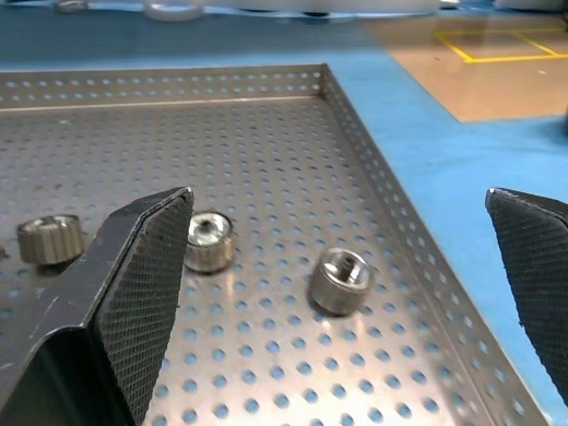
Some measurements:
Query: will need to grip the roller seen at x=342, y=279, how wide is it
Result: 34 millimeters.
